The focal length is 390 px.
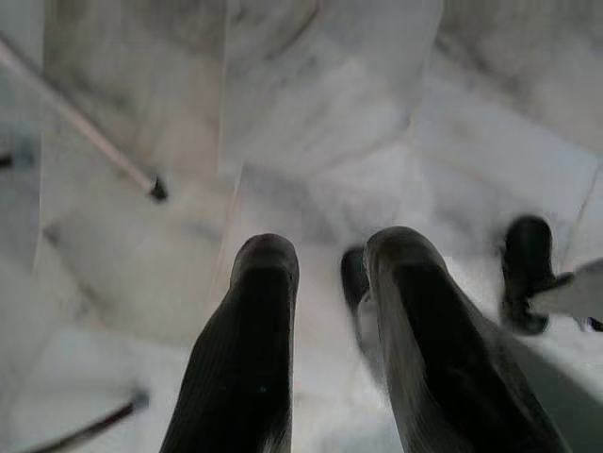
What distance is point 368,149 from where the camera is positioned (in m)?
0.625

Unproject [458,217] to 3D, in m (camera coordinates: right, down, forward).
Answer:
(0.251, -0.014, 0.625)

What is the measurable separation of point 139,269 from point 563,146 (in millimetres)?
730

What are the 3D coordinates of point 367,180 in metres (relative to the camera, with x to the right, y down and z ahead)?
(0.103, -0.074, 0.629)

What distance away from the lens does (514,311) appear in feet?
2.013

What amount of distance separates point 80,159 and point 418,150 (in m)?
0.562

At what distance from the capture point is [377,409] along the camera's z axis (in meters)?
0.649

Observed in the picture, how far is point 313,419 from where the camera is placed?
656mm

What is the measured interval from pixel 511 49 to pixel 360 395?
617mm

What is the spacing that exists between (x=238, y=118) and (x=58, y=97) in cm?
25.4

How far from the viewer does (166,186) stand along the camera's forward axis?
640mm

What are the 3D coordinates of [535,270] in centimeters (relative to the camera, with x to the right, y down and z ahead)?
(35.7, 6.8, 59.0)

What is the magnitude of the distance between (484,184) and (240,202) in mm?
401

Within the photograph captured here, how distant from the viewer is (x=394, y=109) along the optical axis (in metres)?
0.619

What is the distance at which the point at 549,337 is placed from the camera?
2.066 ft

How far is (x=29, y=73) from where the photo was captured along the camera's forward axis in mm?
433

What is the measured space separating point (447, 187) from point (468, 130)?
9.7 centimetres

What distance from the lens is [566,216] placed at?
2.029ft
